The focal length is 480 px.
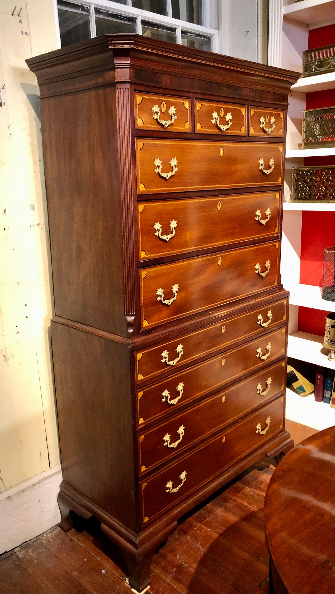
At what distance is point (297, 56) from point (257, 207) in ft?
3.98

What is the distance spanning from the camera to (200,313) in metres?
1.90

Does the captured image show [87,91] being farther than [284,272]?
No

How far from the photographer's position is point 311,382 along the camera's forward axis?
3055 mm

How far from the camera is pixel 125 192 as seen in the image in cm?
154

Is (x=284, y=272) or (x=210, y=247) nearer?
(x=210, y=247)

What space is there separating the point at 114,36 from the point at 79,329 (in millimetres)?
1006

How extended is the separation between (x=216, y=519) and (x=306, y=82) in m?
2.26

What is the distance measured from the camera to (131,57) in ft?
4.75

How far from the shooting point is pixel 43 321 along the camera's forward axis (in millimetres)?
2061

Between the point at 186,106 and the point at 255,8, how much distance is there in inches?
55.4

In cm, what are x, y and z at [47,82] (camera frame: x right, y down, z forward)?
(-44, -79, 176)

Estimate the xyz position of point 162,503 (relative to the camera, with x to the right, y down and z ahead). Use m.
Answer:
(-0.02, 0.80, 1.86)

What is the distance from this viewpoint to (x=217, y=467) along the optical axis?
2121 millimetres

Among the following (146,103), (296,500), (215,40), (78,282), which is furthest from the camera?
(215,40)

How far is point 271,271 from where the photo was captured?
7.49 feet

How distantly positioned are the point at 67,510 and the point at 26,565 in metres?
0.27

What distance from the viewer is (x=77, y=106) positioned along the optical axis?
1650mm

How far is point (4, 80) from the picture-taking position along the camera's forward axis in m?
1.79

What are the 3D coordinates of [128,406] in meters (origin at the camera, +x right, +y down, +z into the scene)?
(-0.14, 0.39, 1.68)

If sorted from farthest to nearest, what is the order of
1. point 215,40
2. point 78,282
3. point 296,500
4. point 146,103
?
point 215,40
point 78,282
point 146,103
point 296,500

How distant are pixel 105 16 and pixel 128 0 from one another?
154mm

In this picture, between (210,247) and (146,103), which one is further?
(210,247)
